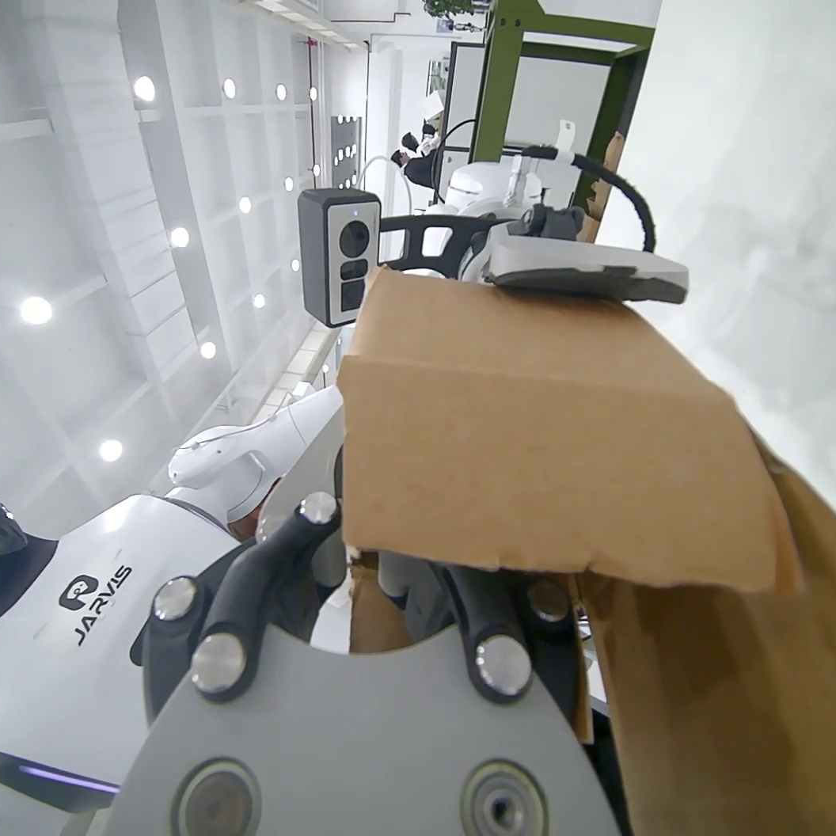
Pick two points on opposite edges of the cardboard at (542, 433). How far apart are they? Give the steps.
Physical size ≈ 7.3 cm
Opposite edges: (344, 405), (764, 466)
Size in pixels = √((764 − 344)² + (466 − 405)²) = 424 px
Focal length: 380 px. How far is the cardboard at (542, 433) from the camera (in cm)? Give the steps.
Distance from the camera = focal length × physical size / size in pixels = 380 × 7.3 / 424 = 6.5 cm
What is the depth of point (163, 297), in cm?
418.4
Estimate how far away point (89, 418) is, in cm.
355.1
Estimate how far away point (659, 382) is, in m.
0.070
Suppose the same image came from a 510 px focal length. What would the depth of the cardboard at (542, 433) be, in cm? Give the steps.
Distance from the camera = focal length × physical size / size in pixels = 510 × 7.3 / 424 = 8.8 cm
